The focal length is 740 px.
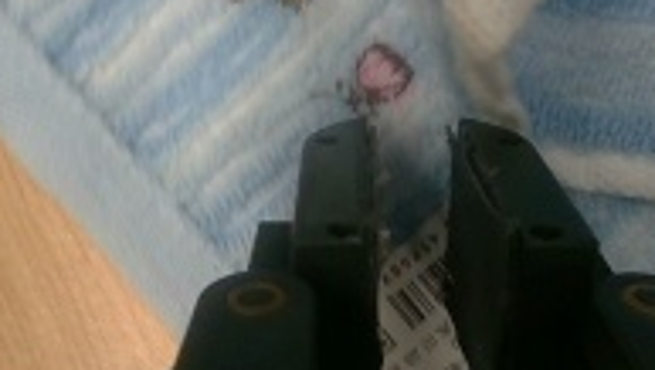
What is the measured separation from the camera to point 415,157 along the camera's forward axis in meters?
0.097

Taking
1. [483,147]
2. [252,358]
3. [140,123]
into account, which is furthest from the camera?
[140,123]

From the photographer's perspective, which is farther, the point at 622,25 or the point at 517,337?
the point at 622,25

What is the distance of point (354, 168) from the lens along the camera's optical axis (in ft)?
0.281

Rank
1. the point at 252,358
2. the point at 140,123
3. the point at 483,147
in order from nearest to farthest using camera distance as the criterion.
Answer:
the point at 252,358
the point at 483,147
the point at 140,123

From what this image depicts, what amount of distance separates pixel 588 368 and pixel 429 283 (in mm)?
28

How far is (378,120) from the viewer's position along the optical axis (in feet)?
0.317

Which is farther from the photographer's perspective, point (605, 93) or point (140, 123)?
point (140, 123)

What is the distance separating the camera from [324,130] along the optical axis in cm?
9.4

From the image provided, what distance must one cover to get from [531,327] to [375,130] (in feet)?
0.110

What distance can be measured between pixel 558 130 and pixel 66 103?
76mm

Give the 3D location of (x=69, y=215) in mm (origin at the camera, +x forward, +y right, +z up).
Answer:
(119, -41, -5)

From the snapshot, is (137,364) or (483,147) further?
(137,364)

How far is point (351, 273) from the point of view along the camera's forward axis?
0.075 metres

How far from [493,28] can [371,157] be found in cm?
2.3

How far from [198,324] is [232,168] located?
51 mm

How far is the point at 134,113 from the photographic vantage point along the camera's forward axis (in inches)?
4.64

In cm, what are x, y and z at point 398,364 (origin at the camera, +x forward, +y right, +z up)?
(9.7, 0.9, -2.3)

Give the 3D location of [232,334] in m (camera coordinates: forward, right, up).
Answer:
(0.067, -0.009, -0.013)

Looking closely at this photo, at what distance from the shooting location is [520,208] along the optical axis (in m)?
0.077

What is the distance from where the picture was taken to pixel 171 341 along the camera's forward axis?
0.119 meters

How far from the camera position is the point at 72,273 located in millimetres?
119

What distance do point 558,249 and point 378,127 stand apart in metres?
0.032
